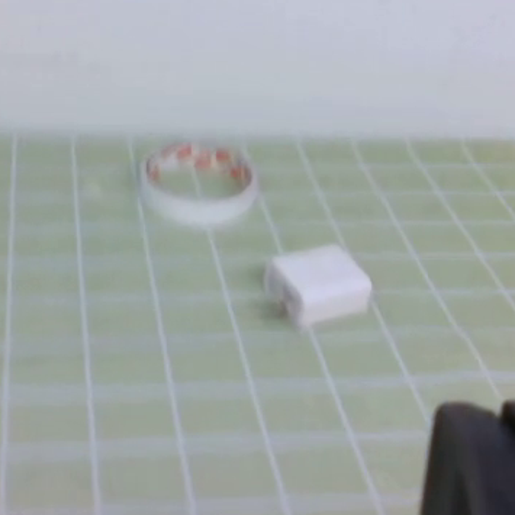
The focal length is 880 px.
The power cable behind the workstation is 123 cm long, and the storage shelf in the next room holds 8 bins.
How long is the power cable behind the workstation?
The power cable is 123 cm long.
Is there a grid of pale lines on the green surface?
Yes, there is
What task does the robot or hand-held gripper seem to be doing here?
Possibly picking up tabletop objects
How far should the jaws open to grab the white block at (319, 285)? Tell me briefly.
Looks like 6.2 cm.
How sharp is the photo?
The photo is soft and blurry, with little fine detail.
